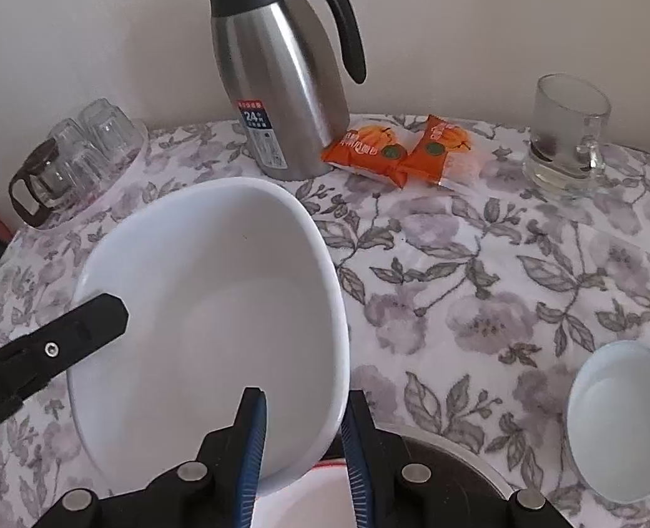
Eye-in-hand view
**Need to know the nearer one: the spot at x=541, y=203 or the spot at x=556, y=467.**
the spot at x=556, y=467

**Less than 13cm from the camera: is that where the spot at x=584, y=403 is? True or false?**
false

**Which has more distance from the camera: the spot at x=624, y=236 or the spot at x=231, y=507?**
the spot at x=624, y=236

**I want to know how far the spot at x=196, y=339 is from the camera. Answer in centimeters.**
approx. 15.9cm

